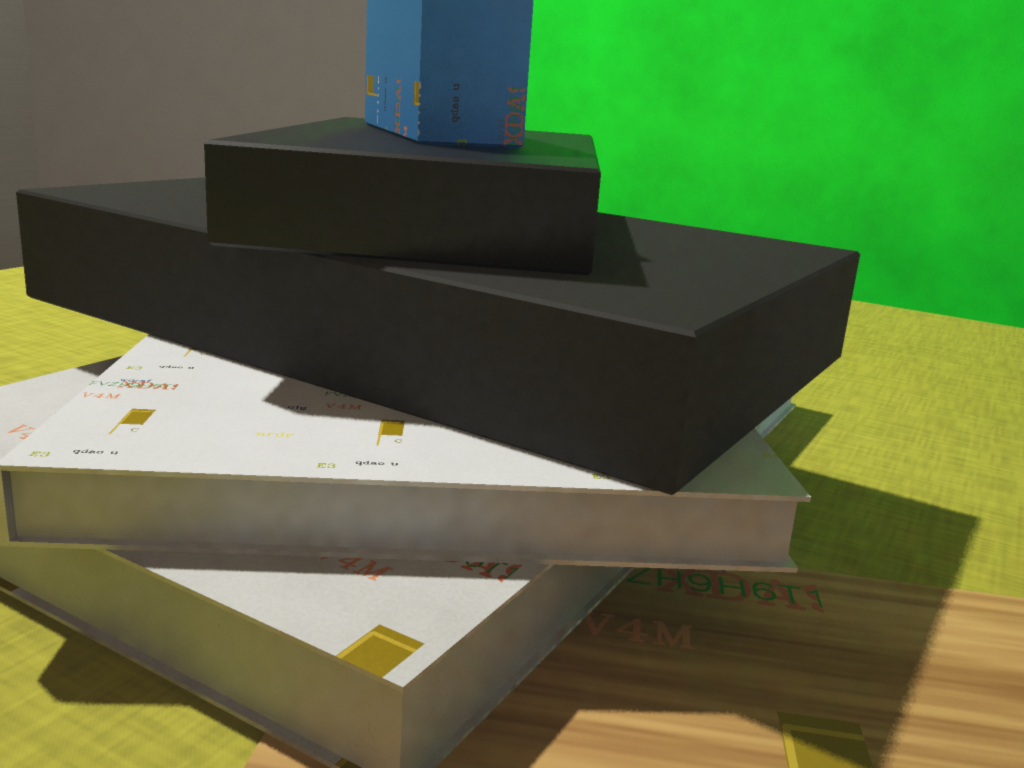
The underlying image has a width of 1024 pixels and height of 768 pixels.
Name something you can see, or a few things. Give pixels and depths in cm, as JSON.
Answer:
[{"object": "box", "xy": [405, 197], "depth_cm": 19.2}]

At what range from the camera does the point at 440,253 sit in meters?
0.195

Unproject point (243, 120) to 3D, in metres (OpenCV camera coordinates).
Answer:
(-0.984, -0.966, 3.401)

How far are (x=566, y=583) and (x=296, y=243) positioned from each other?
90 millimetres

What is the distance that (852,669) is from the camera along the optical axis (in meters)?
0.183

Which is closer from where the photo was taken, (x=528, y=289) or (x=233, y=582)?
(x=233, y=582)

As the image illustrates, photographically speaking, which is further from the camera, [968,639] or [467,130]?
[467,130]

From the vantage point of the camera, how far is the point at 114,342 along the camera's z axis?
1.165 feet

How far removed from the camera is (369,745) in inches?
5.72

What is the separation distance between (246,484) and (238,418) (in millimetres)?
26

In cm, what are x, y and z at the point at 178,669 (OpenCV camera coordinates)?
(-6.0, 5.1, 16.7)

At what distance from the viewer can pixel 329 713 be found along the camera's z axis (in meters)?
0.148

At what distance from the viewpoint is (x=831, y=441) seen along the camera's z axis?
0.305 m

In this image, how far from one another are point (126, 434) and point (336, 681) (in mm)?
67

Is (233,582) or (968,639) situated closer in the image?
(233,582)

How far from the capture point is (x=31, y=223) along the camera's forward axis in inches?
10.02

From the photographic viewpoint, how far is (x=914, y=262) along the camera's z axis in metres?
0.648

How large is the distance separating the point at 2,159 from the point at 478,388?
3.419ft
